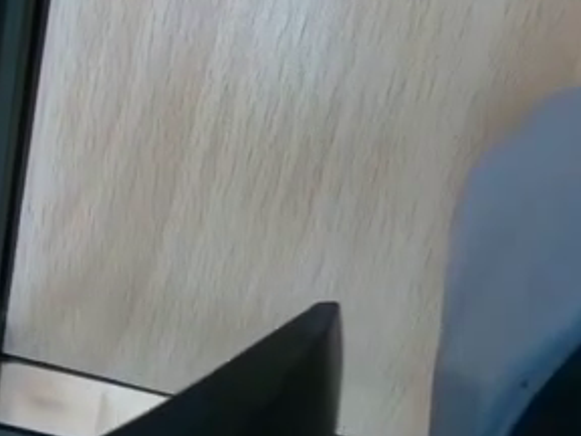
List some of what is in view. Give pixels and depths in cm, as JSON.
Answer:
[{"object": "shelf", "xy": [289, 67], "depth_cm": 15.7}]

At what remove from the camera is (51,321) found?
0.613 feet

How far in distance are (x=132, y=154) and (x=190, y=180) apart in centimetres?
1.6

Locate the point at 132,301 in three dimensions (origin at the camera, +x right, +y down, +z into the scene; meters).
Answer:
(-0.040, 0.022, 0.182)

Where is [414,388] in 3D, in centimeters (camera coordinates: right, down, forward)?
(3.4, 4.6, 17.4)

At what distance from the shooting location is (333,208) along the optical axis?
6.50 inches

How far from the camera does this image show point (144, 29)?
6.38 inches

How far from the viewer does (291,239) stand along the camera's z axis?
170 millimetres

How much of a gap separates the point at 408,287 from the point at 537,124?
53mm

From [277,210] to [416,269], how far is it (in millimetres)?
38

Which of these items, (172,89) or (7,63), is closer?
(172,89)

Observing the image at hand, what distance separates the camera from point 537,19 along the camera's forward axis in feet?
0.46

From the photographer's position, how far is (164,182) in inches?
6.77

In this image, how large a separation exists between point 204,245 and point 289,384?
0.10 m

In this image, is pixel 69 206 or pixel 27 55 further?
pixel 27 55

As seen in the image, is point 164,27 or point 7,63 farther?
point 7,63

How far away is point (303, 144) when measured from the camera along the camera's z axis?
16.2 centimetres

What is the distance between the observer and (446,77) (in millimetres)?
150
